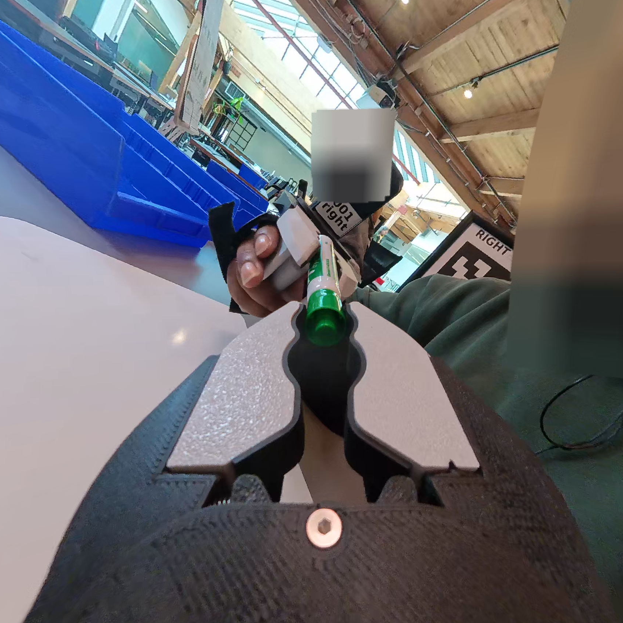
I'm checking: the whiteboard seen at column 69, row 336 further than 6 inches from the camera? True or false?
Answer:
true
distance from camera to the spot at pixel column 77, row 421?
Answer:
approximately 6.3 inches
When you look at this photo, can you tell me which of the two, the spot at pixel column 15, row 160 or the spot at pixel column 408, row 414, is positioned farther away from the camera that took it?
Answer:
the spot at pixel column 15, row 160
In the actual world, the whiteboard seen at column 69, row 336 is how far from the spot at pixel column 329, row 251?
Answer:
approximately 7.0 inches
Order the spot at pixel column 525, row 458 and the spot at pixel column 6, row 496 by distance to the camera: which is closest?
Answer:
the spot at pixel column 525, row 458
